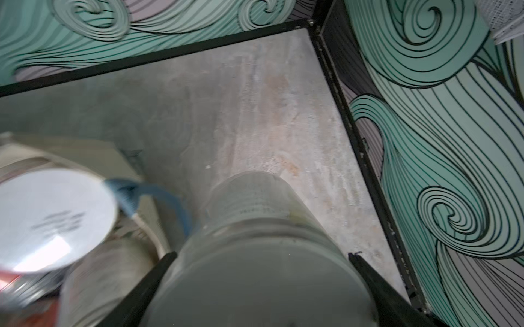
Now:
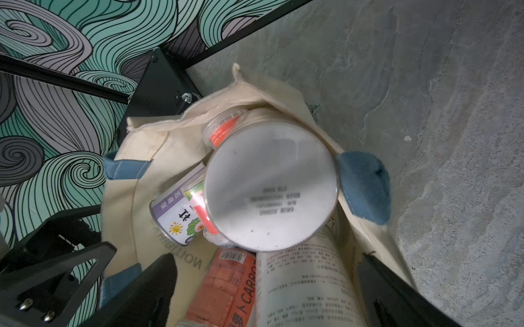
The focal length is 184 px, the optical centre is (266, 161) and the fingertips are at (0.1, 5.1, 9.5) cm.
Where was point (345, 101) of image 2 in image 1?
[165, 146]
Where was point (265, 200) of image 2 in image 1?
[48, 225]
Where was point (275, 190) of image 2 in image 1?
[59, 214]
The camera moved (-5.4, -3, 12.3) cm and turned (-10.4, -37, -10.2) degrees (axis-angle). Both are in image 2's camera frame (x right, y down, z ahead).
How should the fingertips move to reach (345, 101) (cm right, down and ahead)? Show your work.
Match in image 1: (165, 146)
Lens distortion: small
Without the rotation = (165, 146) rotated by (10.4, 37, 10.2) degrees = (298, 108)
Shift in x = 298 - 345 = -47 px
Pixels from centre = 298 - 266 = 32 px
Depth = (focal length * move right - pixels from centre * move ahead) / shift = (184 * (-5.4) - 32 * 12.3) / (-47) = (-993.6 - 393.6) / (-47) = -1387.2 / (-47) = 29.5 cm
Right of the camera ~ 12.7 cm
Down from the camera ~ -9.0 cm
Offset = (right, down, depth) - fingertips = (12.7, -9.0, 29.5) - (0.1, 5.1, 9.5) = (12.6, -14.1, 20.0) cm
Between the fingers? no
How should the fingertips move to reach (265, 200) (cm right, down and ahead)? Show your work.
Match in image 1: (48, 225)
Lens distortion: small, but non-square pixels can throw off triangulation
Depth by eye ~ 11.3 cm
Right of the camera ~ 0.0 cm
Down from the camera ~ 2.2 cm
Offset = (right, down, depth) - fingertips = (0.0, 2.2, 11.3) - (0.1, 5.1, 9.5) = (-0.1, -2.9, 1.8) cm
Between the fingers? no
